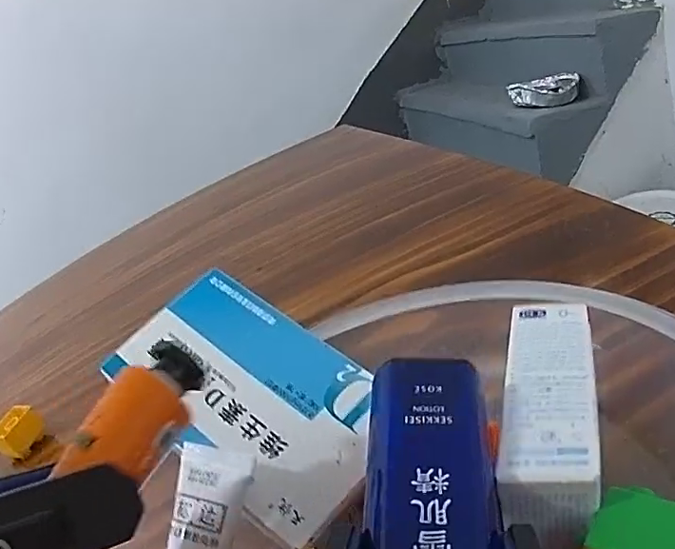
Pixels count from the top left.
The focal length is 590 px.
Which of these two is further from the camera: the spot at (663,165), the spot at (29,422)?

The spot at (663,165).

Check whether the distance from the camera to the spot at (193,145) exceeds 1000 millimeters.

Yes.

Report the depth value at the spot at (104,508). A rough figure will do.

Approx. 115 millimeters.

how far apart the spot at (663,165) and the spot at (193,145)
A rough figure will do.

Approx. 1436 millimeters.

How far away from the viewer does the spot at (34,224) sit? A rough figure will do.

Approx. 1851 millimeters.

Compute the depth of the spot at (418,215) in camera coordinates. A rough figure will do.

Approx. 423 millimeters.

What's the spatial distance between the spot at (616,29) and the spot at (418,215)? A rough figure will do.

Approx. 1091 millimeters.

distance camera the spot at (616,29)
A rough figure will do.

Approx. 1176 millimeters.

